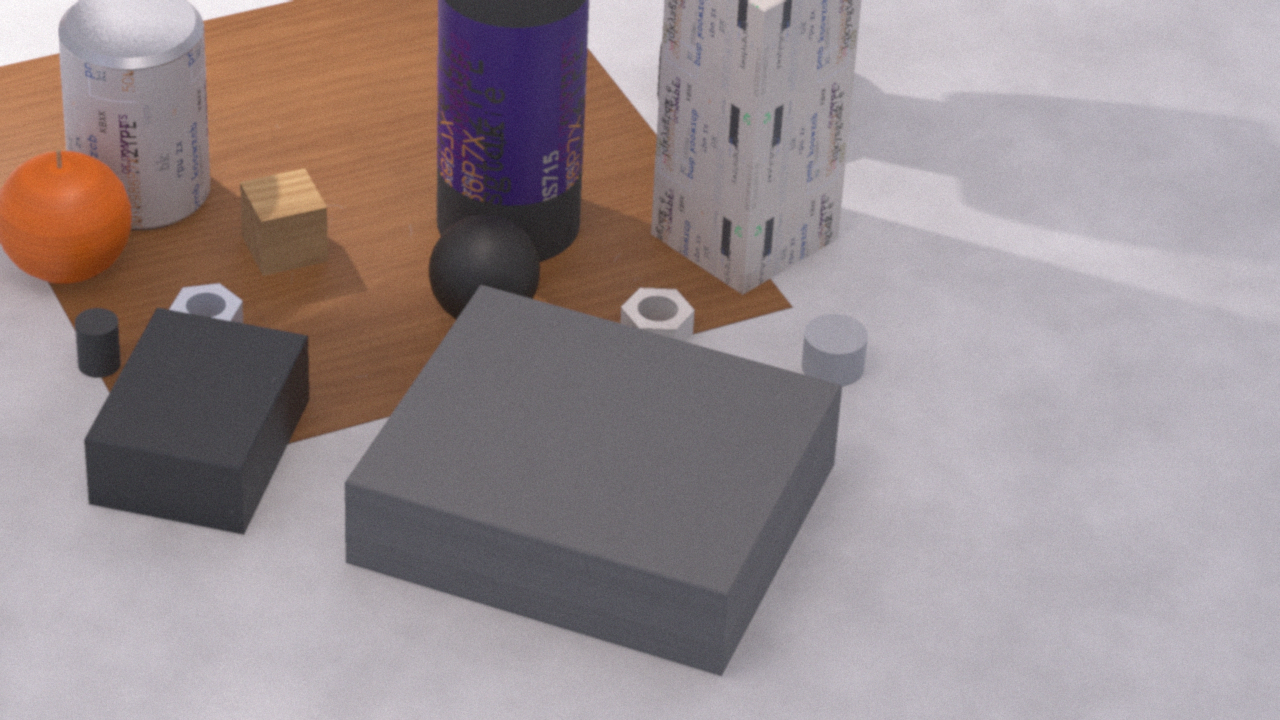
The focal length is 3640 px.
viewer distance to the nut at (x=659, y=313) ... 1.86 meters
the block at (x=284, y=222) depth estimate ... 1.86 meters
the can at (x=139, y=101) depth estimate ... 1.85 meters
the spot at (x=39, y=159) distance from viewpoint ... 1.85 meters
